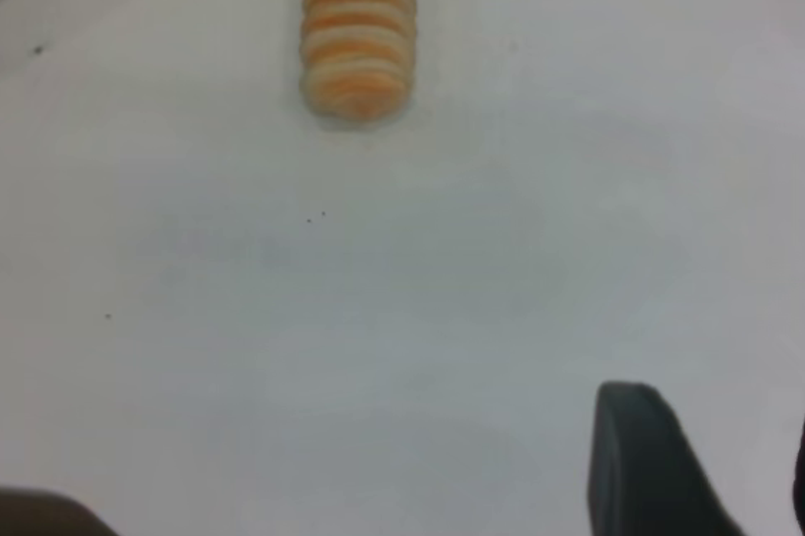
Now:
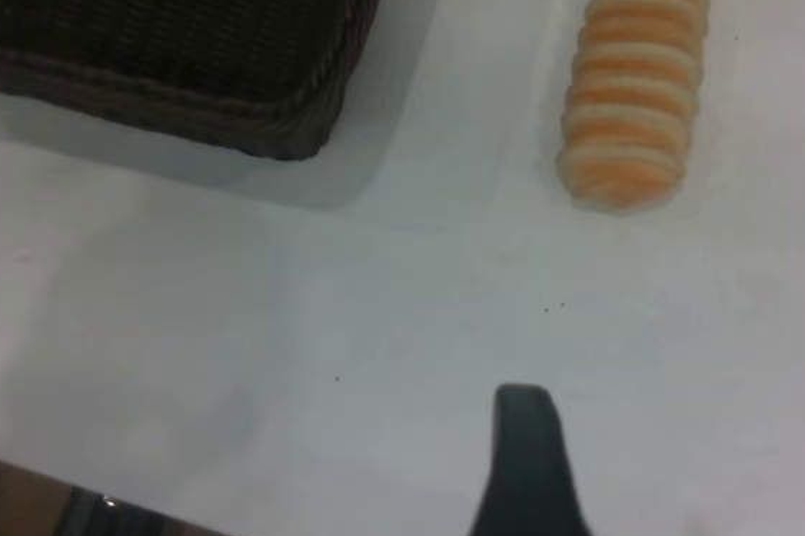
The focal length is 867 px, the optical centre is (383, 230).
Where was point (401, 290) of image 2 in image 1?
[168, 222]
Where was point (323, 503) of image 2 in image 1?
[110, 431]
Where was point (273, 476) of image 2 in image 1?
[53, 415]
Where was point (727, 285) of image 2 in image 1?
[462, 178]
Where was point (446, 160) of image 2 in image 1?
[200, 102]
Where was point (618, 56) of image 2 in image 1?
out of view
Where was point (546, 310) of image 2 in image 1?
[310, 220]
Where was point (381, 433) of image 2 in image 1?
[163, 355]
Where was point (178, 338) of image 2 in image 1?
out of view
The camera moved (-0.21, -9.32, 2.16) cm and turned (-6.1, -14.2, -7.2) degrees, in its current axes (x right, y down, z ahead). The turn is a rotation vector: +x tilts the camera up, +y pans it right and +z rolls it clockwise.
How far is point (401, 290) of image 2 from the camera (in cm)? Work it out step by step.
In image 1: (168, 222)
Lens distortion: small
Corrected for the turn = (168, 222) rotated by (6.1, 14.2, 7.2) degrees = (394, 118)
Parallax in y = 118 - 290 = -172 px
Pixels from centre = 118 - 230 = -112 px
Depth = (focal length * move down - pixels from centre * move ahead) / parallax = (867 * (-9.32) - (-112) * 2.16) / (-172) = (-8080.44 - (-241.92)) / (-172) = -7838.52 / (-172) = 45.6 cm
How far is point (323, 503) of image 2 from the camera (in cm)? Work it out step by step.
In image 1: (110, 431)
Lens distortion: small
Corrected for the turn = (110, 431) rotated by (6.1, 14.2, 7.2) degrees = (320, 308)
Parallax in y = 308 - 503 = -195 px
Pixels from centre = 308 - 230 = 78 px
Depth = (focal length * move down - pixels from centre * move ahead) / parallax = (867 * (-9.32) - 78 * 2.16) / (-195) = (-8080.44 - 168.48) / (-195) = -8248.92 / (-195) = 42.3 cm
